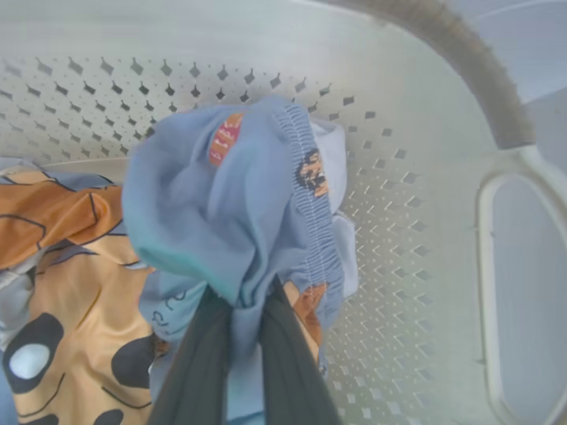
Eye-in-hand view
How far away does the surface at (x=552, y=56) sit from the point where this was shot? 179 millimetres.
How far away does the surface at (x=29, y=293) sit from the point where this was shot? 137 millimetres.
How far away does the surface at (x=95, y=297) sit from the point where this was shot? 149 millimetres.
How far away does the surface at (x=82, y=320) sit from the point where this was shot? 143 millimetres.
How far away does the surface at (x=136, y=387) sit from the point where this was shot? 146 millimetres.
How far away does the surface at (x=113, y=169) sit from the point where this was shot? 178 millimetres.
